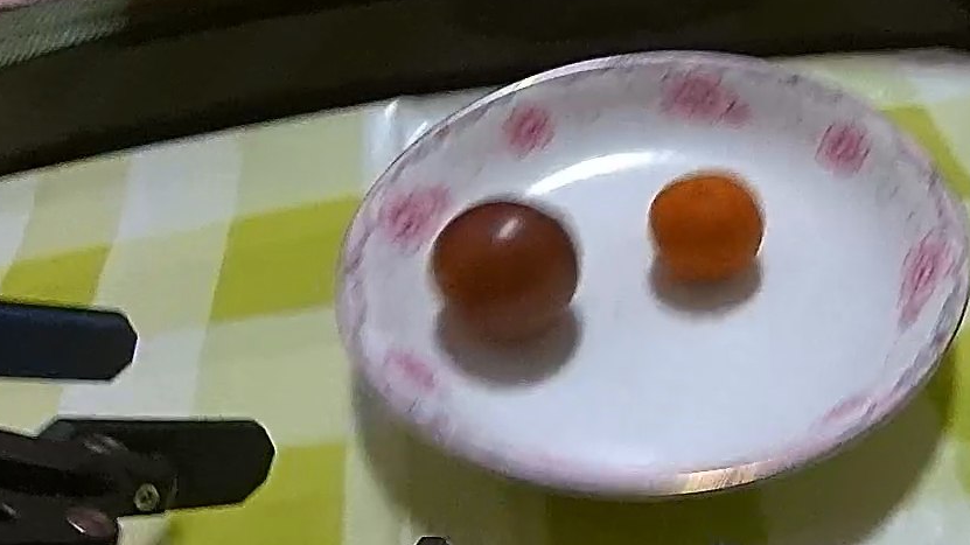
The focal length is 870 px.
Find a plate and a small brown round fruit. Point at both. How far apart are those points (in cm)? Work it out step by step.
Plate: at (662, 389), depth ≈ 23.8 cm
Small brown round fruit: at (507, 267), depth ≈ 23.2 cm
Offset across the image ≈ 5.4 cm
Depth offset = 23.8 - 23.2 = 0.6 cm
Distance = sqrt(offset across the image^2 + depth offset^2) = sqrt(5.4^2 + 0.6^2) = 5.4 cm
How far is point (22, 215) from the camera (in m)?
0.33
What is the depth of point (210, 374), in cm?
26.4
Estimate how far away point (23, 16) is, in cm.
32.9
